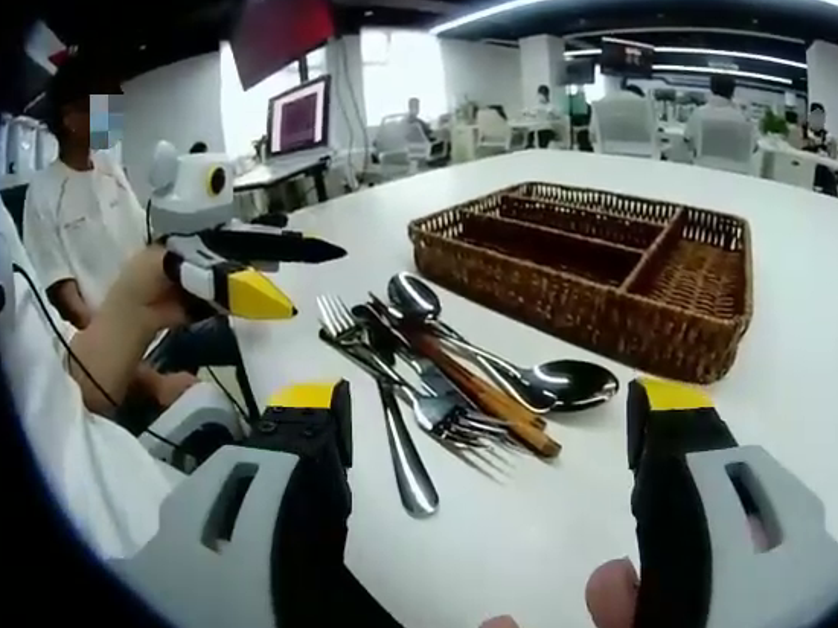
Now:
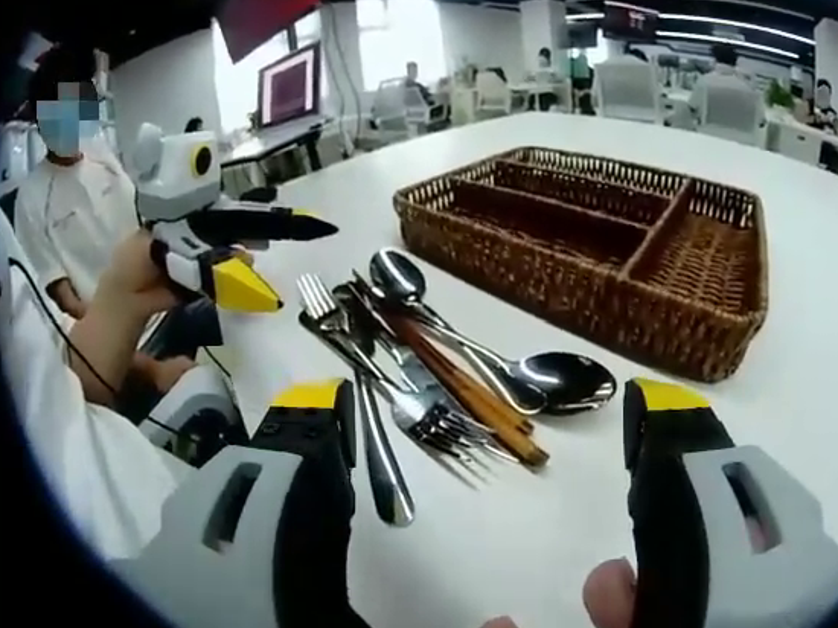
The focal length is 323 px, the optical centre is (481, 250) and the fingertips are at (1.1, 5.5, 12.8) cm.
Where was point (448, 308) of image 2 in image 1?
[462, 325]
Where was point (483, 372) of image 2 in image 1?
[498, 379]
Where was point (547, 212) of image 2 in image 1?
[551, 240]
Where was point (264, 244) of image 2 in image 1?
[274, 265]
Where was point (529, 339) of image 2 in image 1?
[539, 349]
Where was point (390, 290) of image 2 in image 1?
[408, 309]
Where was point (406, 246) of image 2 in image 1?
[419, 271]
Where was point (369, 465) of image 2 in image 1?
[394, 462]
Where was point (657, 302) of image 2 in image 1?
[652, 312]
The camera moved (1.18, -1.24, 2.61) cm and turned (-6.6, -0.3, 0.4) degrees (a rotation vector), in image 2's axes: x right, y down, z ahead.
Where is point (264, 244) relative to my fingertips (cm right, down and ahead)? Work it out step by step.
Same point in image 1: (274, 265)
Lens distortion: too large to triangulate
Depth by eye: about 25.1 cm
Right of the camera: about -20.2 cm
Down from the camera: about -0.5 cm
Offset = (right, down, depth) - fingertips = (-20.2, -0.5, 25.1) - (1.1, 5.5, 12.8) = (-21.3, -6.0, 12.3) cm
Would the fingertips close on that exact spot? no
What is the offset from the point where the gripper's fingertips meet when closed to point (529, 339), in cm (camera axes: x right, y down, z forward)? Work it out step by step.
Same point in image 1: (539, 349)
Lens distortion: too large to triangulate
Depth by eye: about 21.9 cm
Right of the camera: about 3.3 cm
Down from the camera: about 6.3 cm
Offset = (right, down, depth) - fingertips = (3.3, 6.3, 21.9) - (1.1, 5.5, 12.8) = (2.2, 0.8, 9.1) cm
Would the fingertips close on that exact spot? no
